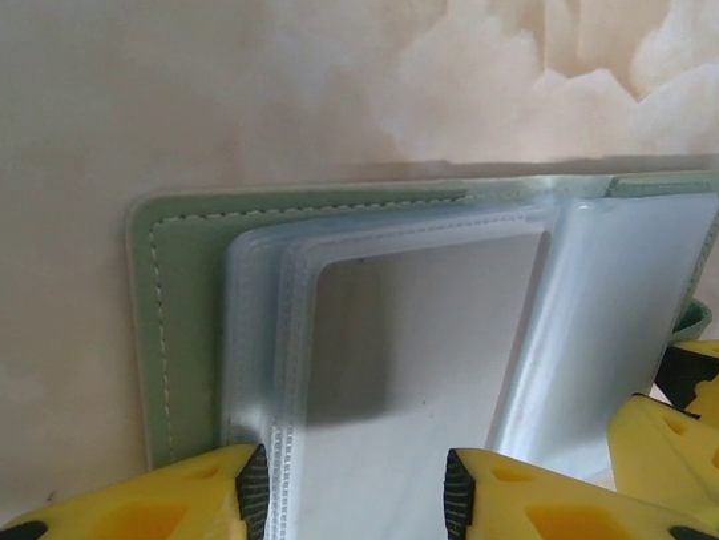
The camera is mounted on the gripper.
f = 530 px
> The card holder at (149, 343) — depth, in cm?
7.9 centimetres.
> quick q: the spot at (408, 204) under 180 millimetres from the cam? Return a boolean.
True
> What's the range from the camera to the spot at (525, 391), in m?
0.128 metres.
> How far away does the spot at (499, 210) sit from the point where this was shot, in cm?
9.8 centimetres.
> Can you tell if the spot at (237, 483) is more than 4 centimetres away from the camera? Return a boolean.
True
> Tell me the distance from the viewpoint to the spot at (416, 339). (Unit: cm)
9.7 centimetres.
